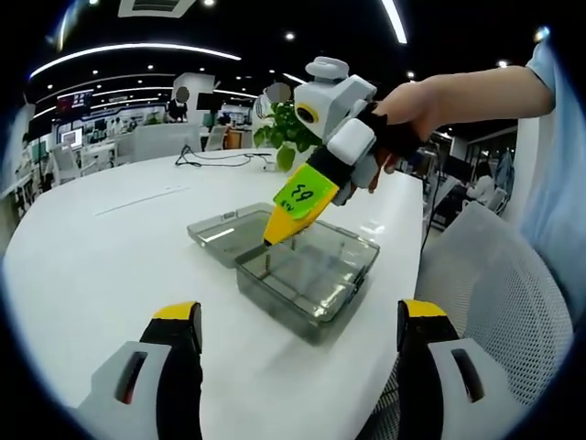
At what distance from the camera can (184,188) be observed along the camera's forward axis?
1.529ft

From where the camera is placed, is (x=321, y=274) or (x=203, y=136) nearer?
(x=321, y=274)

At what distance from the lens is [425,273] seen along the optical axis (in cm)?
29.2

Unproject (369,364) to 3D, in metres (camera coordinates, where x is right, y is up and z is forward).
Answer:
(0.069, -0.141, 0.139)

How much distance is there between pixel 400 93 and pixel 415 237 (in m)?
0.374

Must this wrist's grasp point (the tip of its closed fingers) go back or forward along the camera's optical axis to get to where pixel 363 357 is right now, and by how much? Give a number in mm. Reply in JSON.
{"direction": "forward", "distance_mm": 32}

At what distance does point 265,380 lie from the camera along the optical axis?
0.386 ft

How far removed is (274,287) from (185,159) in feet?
2.819

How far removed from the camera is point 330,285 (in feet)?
0.782

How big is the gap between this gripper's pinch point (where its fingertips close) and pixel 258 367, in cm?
8.1

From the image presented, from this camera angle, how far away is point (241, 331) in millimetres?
160

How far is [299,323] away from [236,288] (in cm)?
8.5

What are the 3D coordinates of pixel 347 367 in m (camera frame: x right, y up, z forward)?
(0.046, -0.138, 0.137)

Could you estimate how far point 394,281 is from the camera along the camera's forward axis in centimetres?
25.8

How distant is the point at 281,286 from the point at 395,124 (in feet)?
0.702

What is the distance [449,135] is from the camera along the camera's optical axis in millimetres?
4015

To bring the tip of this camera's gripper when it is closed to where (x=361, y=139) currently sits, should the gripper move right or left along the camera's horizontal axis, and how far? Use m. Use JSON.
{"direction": "right", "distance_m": 0.041}

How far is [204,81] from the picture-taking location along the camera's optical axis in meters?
3.940

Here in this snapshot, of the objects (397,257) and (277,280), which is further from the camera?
(397,257)

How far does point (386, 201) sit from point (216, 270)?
60.8 centimetres

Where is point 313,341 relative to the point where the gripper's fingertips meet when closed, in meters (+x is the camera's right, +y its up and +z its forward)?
(0.012, -0.062, 0.047)

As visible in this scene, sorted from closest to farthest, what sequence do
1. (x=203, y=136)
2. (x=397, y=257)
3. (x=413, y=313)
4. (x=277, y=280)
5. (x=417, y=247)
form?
(x=413, y=313)
(x=277, y=280)
(x=397, y=257)
(x=417, y=247)
(x=203, y=136)

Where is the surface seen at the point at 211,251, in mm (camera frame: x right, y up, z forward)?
(-105, -40, 218)

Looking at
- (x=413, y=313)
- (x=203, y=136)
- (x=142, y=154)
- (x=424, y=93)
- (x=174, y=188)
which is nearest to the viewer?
(x=413, y=313)

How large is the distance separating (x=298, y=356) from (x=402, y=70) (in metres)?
4.726

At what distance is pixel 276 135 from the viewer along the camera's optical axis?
0.651m
